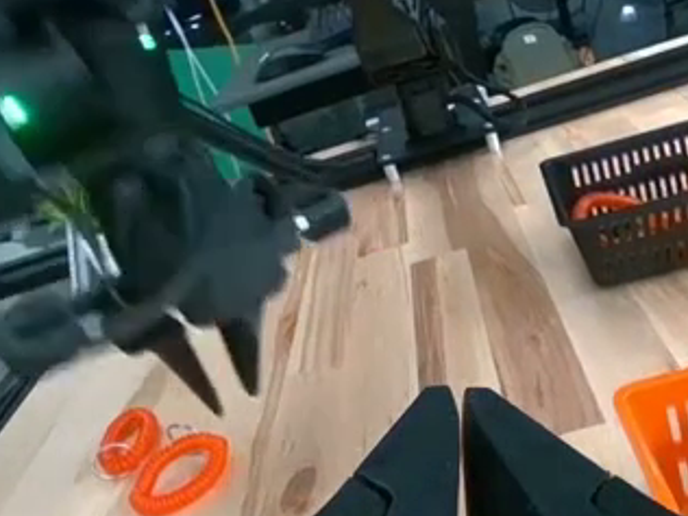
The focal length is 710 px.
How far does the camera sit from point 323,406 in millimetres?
414

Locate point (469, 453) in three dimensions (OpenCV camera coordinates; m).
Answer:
(0.016, 0.025, 0.086)

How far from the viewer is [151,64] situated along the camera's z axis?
12.57 inches

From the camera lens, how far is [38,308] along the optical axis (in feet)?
1.10

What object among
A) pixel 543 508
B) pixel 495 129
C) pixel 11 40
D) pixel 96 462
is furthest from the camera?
pixel 495 129

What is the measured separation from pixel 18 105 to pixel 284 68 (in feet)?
3.02

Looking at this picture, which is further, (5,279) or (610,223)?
(5,279)

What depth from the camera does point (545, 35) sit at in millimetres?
2666

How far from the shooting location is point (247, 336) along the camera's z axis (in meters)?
0.39

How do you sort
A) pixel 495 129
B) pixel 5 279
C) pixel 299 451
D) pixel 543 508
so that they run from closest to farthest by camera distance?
pixel 543 508 → pixel 299 451 → pixel 495 129 → pixel 5 279

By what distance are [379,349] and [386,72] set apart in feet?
1.15

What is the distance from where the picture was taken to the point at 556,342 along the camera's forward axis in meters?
0.39

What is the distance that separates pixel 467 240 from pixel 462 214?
0.169ft

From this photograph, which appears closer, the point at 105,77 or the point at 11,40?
the point at 11,40

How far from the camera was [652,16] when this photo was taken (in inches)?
112.05

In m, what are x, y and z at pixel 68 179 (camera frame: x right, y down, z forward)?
(-0.107, -0.030, 0.287)

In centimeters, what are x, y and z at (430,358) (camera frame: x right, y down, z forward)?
(5.3, 6.0, 41.9)

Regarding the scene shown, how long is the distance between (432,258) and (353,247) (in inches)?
3.57

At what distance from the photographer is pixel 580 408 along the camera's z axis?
1.093ft

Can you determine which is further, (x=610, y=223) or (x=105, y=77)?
(x=610, y=223)

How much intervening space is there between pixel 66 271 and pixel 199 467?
50.1 cm

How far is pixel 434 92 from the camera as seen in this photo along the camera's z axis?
717 millimetres

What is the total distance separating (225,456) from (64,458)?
135 mm
